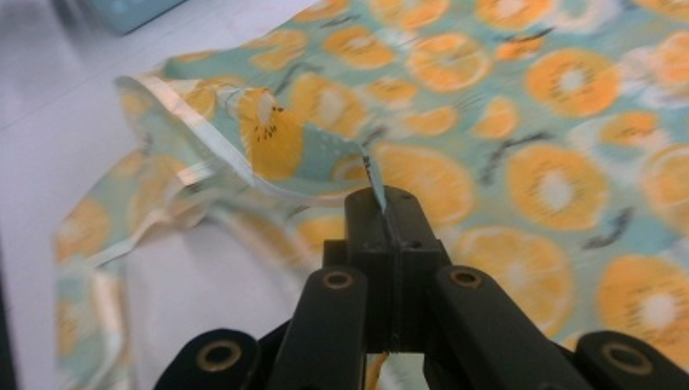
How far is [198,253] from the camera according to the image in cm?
20.0

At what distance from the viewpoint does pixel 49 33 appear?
0.325 meters

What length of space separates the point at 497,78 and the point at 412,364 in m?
0.165

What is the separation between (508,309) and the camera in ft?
0.208

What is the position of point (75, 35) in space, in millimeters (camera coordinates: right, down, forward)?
(-229, -135, 317)

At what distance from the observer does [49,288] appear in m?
0.208

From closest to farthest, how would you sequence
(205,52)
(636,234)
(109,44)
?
1. (636,234)
2. (205,52)
3. (109,44)

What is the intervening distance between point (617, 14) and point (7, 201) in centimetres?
40.0

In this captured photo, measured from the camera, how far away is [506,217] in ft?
0.585

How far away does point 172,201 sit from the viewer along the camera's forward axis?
0.659 ft

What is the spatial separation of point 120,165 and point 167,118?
62 mm

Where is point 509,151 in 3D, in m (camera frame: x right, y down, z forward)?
(0.085, -0.022, 0.193)

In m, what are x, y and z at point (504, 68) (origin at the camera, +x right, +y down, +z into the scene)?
(0.096, -0.076, 0.224)

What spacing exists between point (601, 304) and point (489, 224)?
5.5 centimetres

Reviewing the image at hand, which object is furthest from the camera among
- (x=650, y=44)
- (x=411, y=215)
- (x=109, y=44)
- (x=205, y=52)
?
(x=109, y=44)

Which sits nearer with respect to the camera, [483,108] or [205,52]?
[483,108]

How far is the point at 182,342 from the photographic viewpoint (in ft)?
0.590

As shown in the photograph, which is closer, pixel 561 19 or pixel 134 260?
pixel 134 260

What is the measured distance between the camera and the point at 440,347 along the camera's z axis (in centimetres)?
7.1

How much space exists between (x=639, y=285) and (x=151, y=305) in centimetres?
22.7

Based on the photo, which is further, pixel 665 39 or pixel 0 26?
pixel 0 26

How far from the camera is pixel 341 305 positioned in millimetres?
65

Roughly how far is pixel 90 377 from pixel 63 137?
16.9 cm
